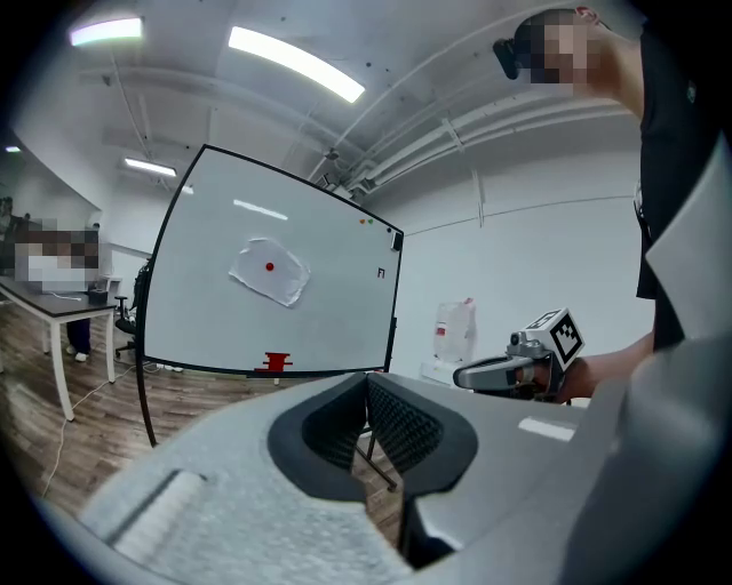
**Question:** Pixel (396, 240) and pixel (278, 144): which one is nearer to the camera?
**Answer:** pixel (396, 240)

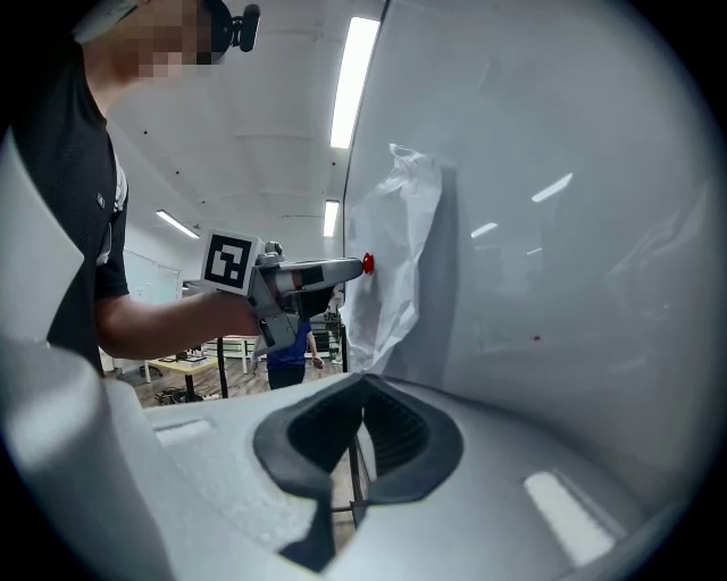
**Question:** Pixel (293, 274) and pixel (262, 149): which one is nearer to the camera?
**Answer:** pixel (293, 274)

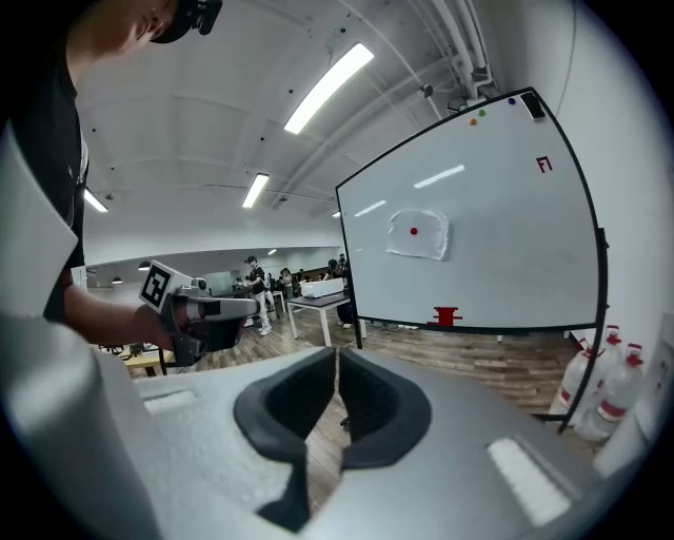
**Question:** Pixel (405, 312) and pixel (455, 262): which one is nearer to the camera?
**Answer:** pixel (455, 262)

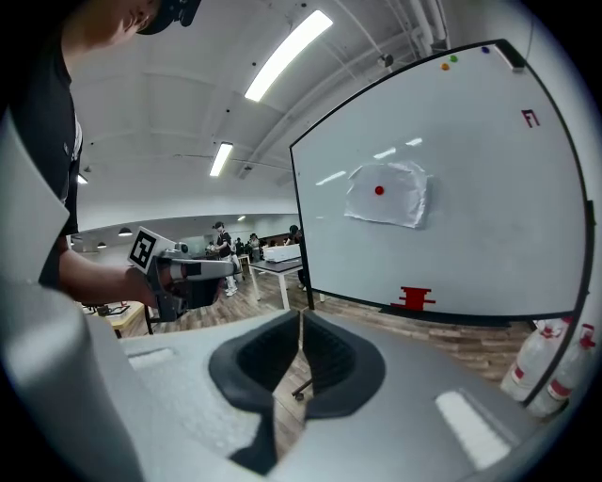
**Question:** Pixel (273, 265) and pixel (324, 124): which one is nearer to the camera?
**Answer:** pixel (324, 124)

